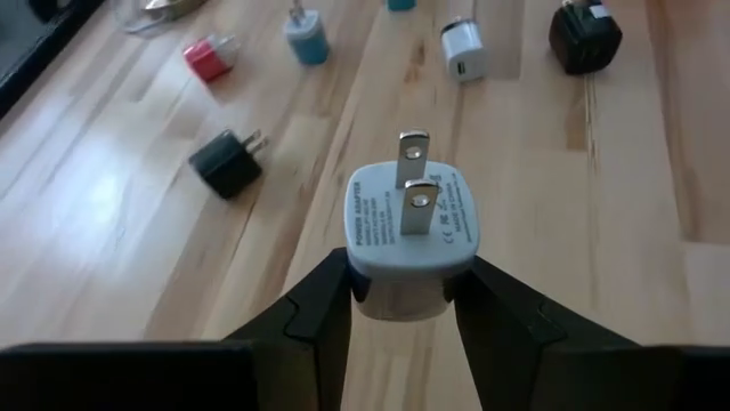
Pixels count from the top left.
- If the lens is focused on the white plug adapter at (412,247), should I tell the photographer to turn the focus farther or nearer to sharpen the white charger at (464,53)?
- farther
- Looking at the front of a transparency of this image, is the white plug adapter on the right or left of the black plug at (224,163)?
- right
- Consider two statements: the white charger is to the right of the black plug, and the white charger is to the left of the black plug. Which statement holds, the first claim or the second claim?
- the first claim
- Printing this photo line by line beginning at the top, would the white charger start printing earlier than the black plug?
- yes
- Suppose the image is a map with north at the top. Is the white plug adapter north of the black plug?
- no
